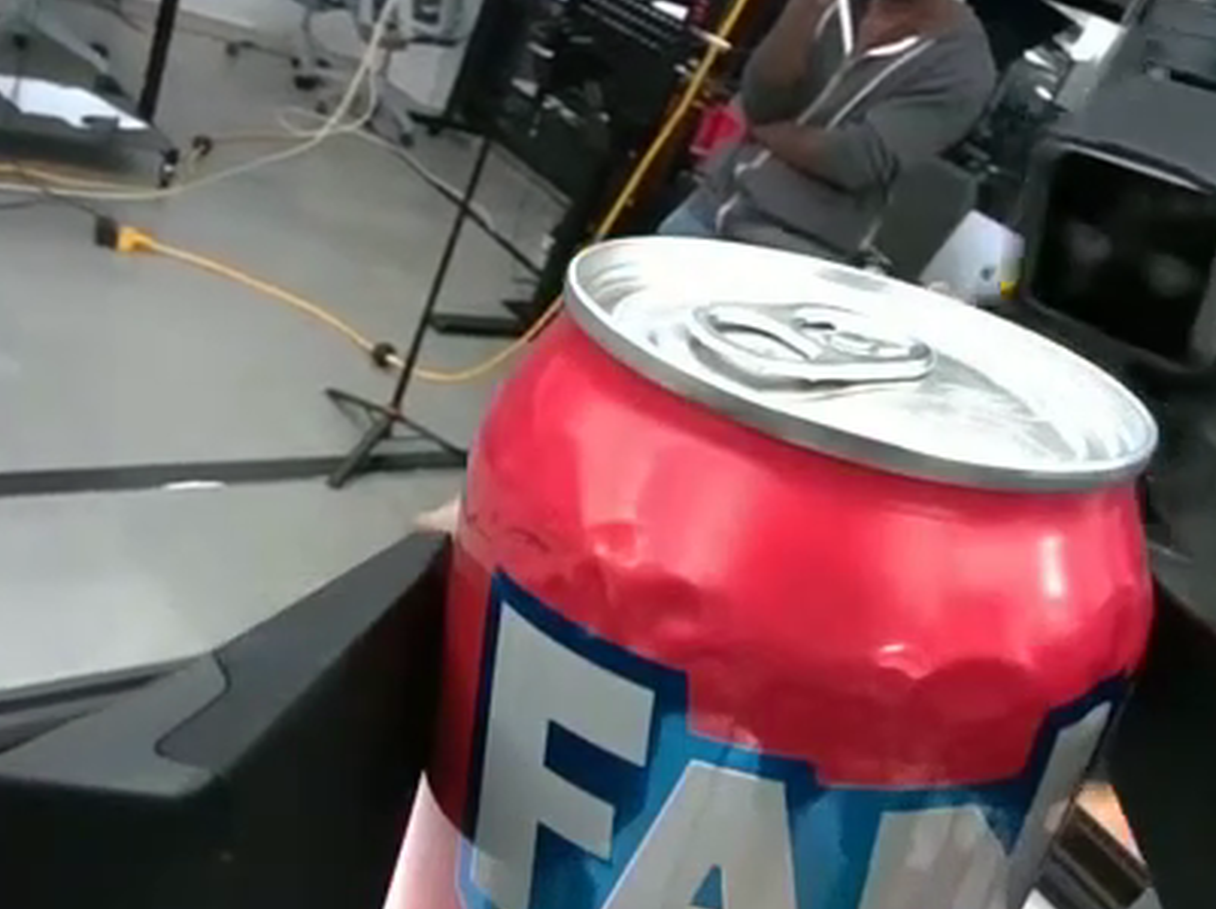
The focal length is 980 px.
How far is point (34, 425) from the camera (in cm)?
181.2
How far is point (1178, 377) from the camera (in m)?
0.21
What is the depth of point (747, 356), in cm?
7.8
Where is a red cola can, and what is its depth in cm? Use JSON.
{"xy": [802, 574], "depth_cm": 6.9}
